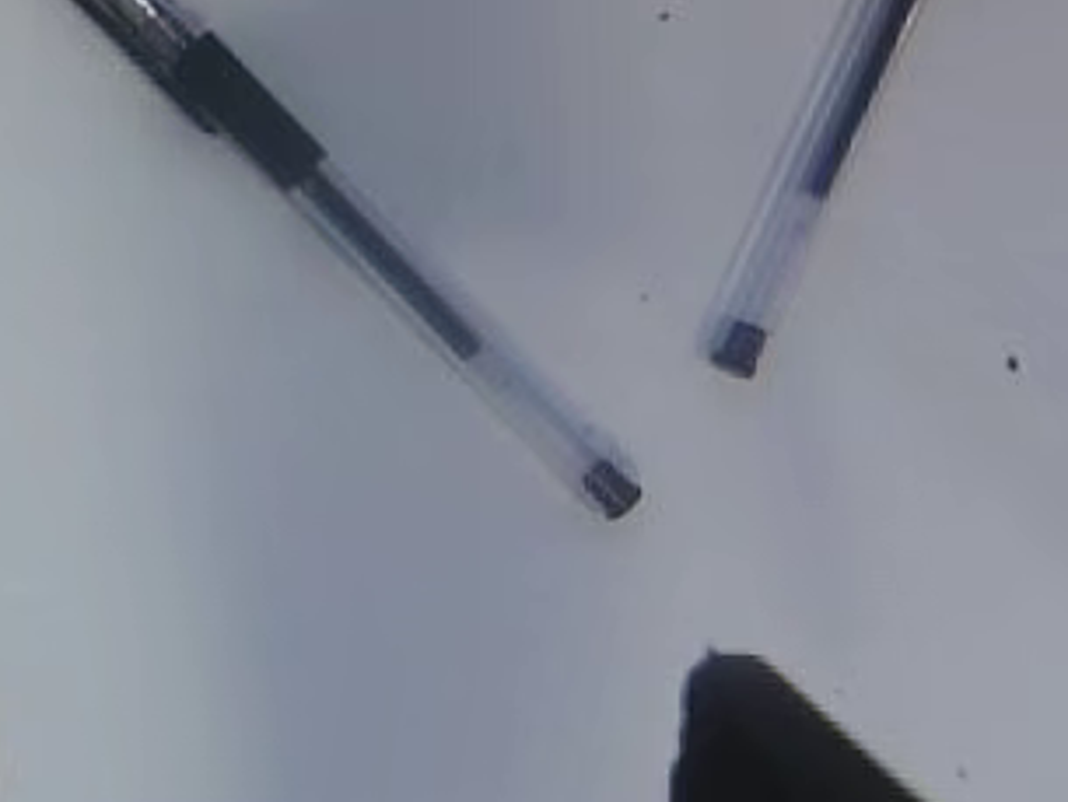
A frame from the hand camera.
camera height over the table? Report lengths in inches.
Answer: 11.9 in
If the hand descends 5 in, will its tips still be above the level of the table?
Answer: Yes
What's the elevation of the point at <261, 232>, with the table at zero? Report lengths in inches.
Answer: 0.0 in
